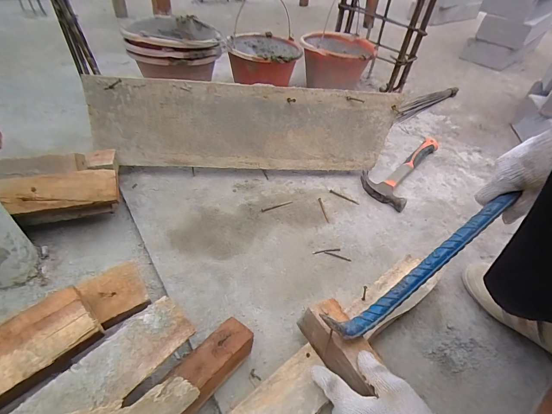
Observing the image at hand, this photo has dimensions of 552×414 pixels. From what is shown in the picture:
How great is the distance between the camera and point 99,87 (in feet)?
1.913

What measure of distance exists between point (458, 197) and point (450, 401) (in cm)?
45.9

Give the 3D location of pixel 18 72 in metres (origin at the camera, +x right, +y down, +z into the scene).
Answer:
(-0.915, -0.478, 1.061)

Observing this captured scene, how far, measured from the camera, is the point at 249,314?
45.2 cm

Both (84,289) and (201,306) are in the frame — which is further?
(201,306)

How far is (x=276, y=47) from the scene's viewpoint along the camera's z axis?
2.990 ft

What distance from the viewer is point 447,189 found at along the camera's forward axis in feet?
2.361

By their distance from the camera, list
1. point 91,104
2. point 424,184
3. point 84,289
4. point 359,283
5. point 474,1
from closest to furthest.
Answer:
point 84,289 < point 359,283 < point 91,104 < point 424,184 < point 474,1

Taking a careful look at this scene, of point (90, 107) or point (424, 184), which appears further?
point (424, 184)

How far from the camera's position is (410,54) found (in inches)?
37.59

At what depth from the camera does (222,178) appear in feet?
2.241

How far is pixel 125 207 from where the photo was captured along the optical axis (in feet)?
1.983

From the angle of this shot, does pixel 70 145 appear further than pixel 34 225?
Yes

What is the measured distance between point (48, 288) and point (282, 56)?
2.462 feet

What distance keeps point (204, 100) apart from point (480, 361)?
651 mm

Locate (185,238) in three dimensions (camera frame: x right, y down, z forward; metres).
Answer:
(-0.168, 0.058, 0.552)

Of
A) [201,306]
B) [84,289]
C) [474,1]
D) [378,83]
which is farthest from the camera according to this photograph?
[474,1]

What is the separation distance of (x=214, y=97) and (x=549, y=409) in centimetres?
72.1

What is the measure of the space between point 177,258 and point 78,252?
0.588ft

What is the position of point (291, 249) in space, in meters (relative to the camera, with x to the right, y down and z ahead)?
(0.028, 0.079, 0.551)

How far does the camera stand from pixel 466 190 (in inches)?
28.26

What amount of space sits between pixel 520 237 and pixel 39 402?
1.721 feet

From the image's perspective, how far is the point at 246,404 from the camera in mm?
349
